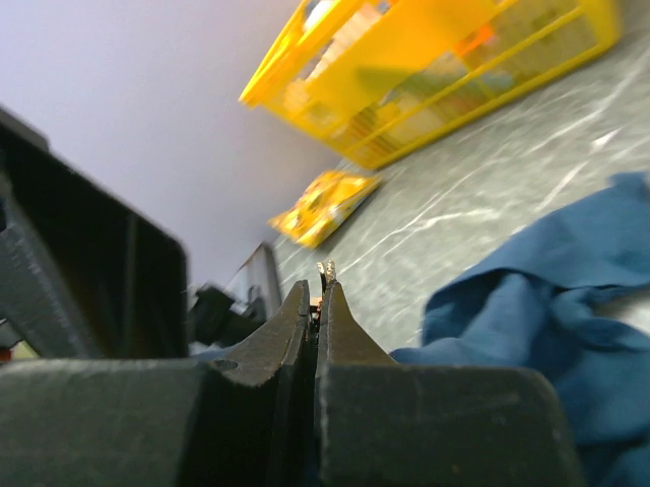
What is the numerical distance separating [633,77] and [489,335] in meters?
0.294

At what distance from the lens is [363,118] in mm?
568

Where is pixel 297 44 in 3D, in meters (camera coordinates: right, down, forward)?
(-0.042, -0.234, 0.471)

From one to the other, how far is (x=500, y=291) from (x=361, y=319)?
0.733ft

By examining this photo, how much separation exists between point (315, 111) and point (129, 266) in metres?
0.504

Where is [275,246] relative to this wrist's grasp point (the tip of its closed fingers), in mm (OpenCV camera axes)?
(-117, -8, 714)

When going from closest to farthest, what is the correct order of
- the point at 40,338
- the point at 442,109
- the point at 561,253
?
the point at 40,338 → the point at 561,253 → the point at 442,109

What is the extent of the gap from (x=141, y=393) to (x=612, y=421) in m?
0.279

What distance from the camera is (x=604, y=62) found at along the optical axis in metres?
0.405

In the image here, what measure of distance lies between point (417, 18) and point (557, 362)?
356mm

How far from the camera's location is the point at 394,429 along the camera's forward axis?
3.0cm

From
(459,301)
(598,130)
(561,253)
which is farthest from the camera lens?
(598,130)

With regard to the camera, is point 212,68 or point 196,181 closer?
point 212,68

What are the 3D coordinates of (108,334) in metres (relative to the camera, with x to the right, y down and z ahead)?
(-0.059, 0.024, 0.104)

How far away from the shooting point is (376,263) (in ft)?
1.726

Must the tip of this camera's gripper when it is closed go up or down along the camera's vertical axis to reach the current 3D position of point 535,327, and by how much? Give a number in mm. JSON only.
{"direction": "down", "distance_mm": 41}

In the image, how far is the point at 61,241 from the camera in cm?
11.2

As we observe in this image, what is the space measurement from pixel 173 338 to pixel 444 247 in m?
0.363

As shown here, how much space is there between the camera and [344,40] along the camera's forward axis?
45.9 cm

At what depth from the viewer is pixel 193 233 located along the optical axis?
0.869 m

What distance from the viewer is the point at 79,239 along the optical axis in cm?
11.9

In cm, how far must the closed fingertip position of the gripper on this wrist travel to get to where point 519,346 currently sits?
17.4

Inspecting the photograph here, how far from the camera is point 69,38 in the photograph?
0.664 meters

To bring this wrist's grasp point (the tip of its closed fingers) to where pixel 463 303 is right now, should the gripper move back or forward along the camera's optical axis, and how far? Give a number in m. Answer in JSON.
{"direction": "forward", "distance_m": 0.177}

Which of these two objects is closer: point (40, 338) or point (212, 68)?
point (40, 338)

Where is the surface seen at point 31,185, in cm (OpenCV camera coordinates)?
(-7.9, -1.5, 10.3)

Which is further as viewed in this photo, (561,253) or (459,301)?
(459,301)
